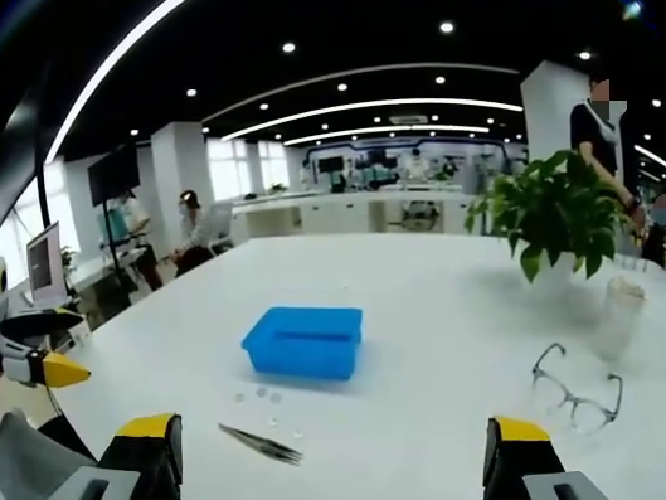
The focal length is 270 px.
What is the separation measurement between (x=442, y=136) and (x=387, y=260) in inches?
209.81

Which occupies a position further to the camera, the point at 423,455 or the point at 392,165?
the point at 392,165

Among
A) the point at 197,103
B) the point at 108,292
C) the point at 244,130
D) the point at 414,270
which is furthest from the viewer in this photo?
the point at 244,130

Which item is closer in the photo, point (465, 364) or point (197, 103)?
point (465, 364)

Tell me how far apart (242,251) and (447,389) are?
1.017 metres

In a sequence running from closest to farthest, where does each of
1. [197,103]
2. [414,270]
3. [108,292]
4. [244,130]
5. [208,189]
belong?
[414,270], [108,292], [197,103], [208,189], [244,130]

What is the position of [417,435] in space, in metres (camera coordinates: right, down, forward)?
(0.095, 0.199, 0.230)

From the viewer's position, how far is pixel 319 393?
314 millimetres

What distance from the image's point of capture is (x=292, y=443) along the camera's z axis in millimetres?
236

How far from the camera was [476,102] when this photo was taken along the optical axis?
3.643 meters

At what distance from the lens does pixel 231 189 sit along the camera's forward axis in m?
5.416

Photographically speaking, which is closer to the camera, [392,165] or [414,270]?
[414,270]

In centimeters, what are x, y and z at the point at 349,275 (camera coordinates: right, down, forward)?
(4.4, 6.7, 70.9)

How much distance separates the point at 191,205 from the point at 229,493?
2373mm

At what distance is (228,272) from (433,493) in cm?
84.6

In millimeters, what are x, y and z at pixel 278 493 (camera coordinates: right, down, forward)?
(-54, 231, 173)

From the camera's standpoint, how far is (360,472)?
193 millimetres

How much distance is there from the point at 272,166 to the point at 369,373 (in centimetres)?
576.1

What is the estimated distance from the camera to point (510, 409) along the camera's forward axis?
0.749ft

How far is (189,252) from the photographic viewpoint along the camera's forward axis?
83.92 inches

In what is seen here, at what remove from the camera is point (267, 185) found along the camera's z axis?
5.583m

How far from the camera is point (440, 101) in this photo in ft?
12.821

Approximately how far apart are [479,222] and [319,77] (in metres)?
2.895
